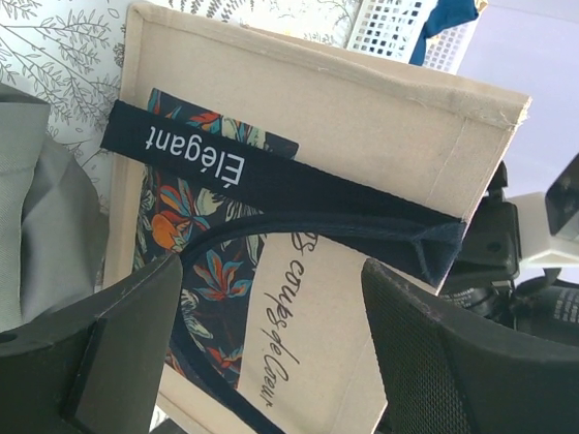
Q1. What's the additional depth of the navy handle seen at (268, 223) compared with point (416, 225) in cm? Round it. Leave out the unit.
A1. 3

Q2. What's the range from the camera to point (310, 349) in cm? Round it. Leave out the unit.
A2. 26

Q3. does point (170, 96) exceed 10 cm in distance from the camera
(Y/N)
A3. Y

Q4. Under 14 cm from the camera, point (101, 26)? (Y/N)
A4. N

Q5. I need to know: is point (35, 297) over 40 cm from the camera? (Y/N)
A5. N

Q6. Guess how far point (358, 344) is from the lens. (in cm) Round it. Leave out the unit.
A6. 24

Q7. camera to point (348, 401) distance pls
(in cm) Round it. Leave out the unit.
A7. 25

